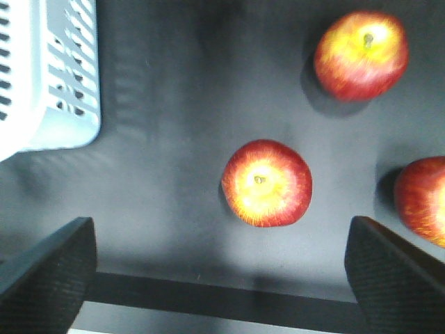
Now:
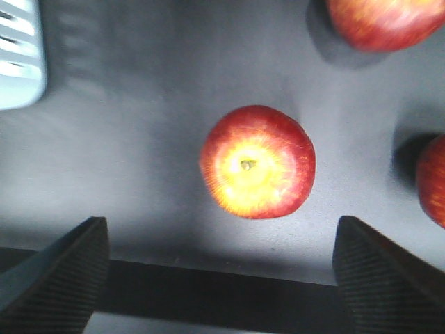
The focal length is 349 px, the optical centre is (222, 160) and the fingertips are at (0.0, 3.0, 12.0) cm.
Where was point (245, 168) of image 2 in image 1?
[258, 182]
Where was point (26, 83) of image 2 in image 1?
[87, 127]
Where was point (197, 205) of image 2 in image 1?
[216, 227]
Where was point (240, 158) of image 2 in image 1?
[254, 174]
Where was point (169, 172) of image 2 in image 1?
[193, 199]
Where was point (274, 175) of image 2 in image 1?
[280, 187]
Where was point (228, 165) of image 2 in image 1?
[244, 180]
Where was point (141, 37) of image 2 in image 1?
[176, 93]
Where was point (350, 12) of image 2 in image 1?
[330, 72]
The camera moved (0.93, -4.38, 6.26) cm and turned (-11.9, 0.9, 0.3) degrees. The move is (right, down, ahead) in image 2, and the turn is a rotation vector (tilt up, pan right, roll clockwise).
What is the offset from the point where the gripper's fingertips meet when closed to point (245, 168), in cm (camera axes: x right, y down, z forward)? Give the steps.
In image 1: (258, 182)
Lens distortion: small
Without the rotation = (258, 182) rotated by (11.9, -0.9, -0.3) degrees = (253, 109)
Parallax in y = 109 - 168 = -59 px
Pixels from centre = 109 - 160 = -51 px
Depth = (focal length * move down - pixels from centre * move ahead) / parallax = (349 * (-4.38) - (-51) * 6.26) / (-59) = (-1528.62 - (-319.26)) / (-59) = -1209.36 / (-59) = 20.5 cm
Right of the camera = (x - centre x) * depth / focal length = (245 - 222) * 20.5 / 349 = 1.4 cm
Down from the camera = (y - centre y) * depth / focal length = (168 - 160) * 20.5 / 349 = 0.5 cm
From the fingertips = (right, down, depth) - fingertips = (1.4, 0.5, 20.5) - (0.0, 3.0, 12.0) = (1.4, -2.5, 8.5) cm
Is that point where the fingertips would close? no
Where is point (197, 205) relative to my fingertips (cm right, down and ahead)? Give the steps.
In image 1: (216, 227)
Lens distortion: small
Without the rotation = (216, 227) rotated by (11.9, -0.9, -0.3) degrees = (211, 154)
Parallax in y = 154 - 205 = -51 px
Pixels from centre = 154 - 160 = -6 px
Depth = (focal length * move down - pixels from centre * move ahead) / parallax = (349 * (-4.38) - (-6) * 6.26) / (-51) = (-1528.62 - (-37.56)) / (-51) = -1491.06 / (-51) = 29.2 cm
Right of the camera = (x - centre x) * depth / focal length = (197 - 222) * 29.2 / 349 = -2.1 cm
Down from the camera = (y - centre y) * depth / focal length = (205 - 160) * 29.2 / 349 = 3.8 cm
From the fingertips = (right, down, depth) - fingertips = (-2.1, 3.8, 29.2) - (0.0, 3.0, 12.0) = (-2.1, 0.8, 17.2) cm
Is that point where the fingertips would close? no
